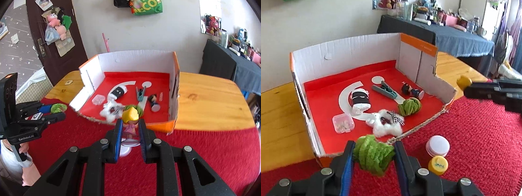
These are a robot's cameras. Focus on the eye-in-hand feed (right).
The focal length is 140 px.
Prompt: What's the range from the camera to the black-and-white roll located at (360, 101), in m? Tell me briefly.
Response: The black-and-white roll located at (360, 101) appears at a camera distance of 0.269 m.

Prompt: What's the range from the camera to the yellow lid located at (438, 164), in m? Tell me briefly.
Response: The yellow lid located at (438, 164) appears at a camera distance of 0.188 m.

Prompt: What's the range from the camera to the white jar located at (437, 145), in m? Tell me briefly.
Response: The white jar located at (437, 145) appears at a camera distance of 0.214 m.

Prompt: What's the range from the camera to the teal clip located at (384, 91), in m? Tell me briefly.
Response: The teal clip located at (384, 91) appears at a camera distance of 0.312 m.

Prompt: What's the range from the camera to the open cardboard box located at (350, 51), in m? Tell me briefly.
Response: The open cardboard box located at (350, 51) appears at a camera distance of 0.316 m.

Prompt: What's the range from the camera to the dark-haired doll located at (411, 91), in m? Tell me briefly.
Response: The dark-haired doll located at (411, 91) appears at a camera distance of 0.308 m.

